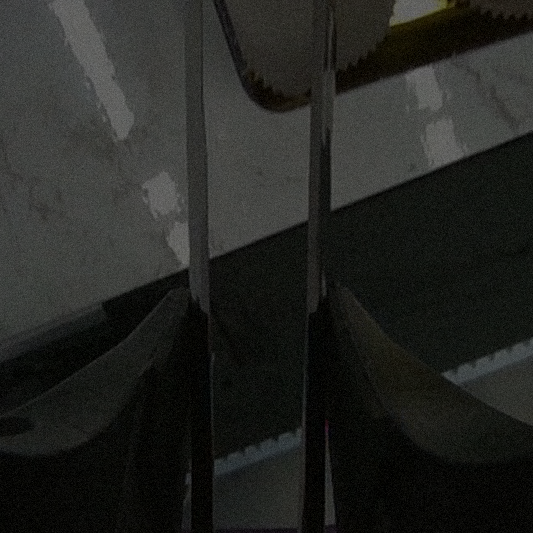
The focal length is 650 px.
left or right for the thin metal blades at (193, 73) left
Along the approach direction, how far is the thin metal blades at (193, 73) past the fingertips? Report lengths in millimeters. 145 mm
